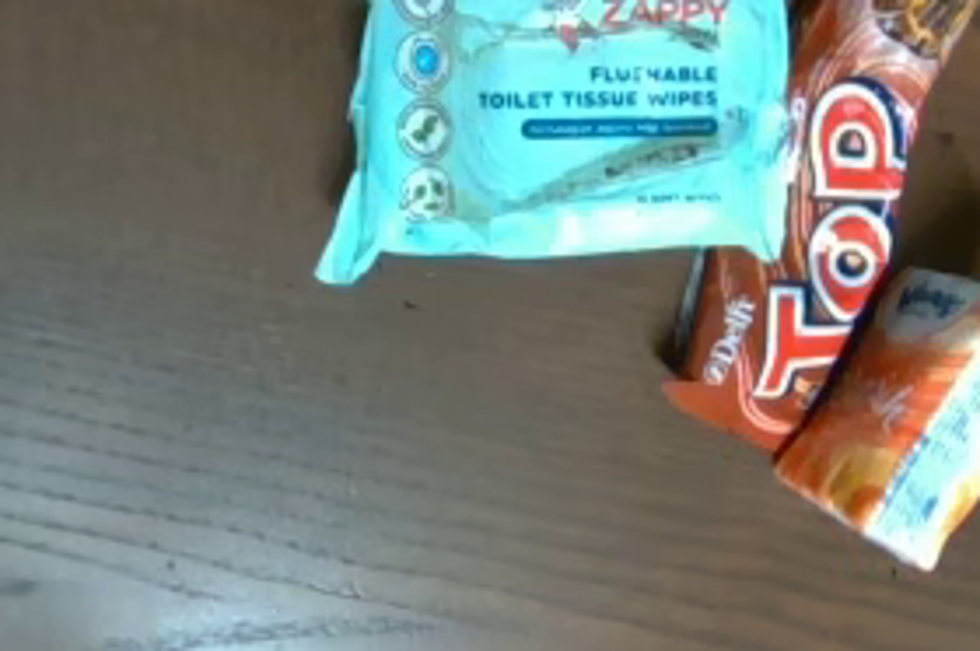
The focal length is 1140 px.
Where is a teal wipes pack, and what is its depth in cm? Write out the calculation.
Position in the image: (575, 82)
Endpoints: (353, 120), (780, 106)
Size in the image = √((780 - 353)² + (120 - 106)²) = 427 px
True size ≈ 10.7 cm
Depth = focal length · true size / size in the image = 1140 · 10.7 / 427 = 28.6 cm
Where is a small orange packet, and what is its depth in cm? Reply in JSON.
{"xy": [964, 351], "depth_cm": 28.5}
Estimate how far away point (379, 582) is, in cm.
31.8
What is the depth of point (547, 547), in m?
0.326
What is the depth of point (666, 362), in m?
0.323
